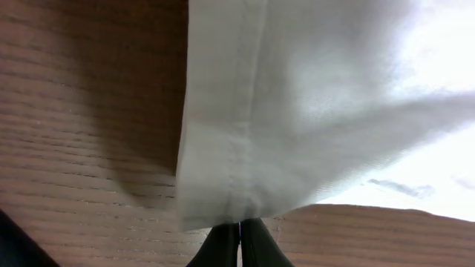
- Sighting down the gripper, is the hem near (223, 149) within 1.7 cm of that line?
- No
- Depth estimate for the hem near (223, 149), please. Answer in centimetres.
- It's 8.3 cm away.
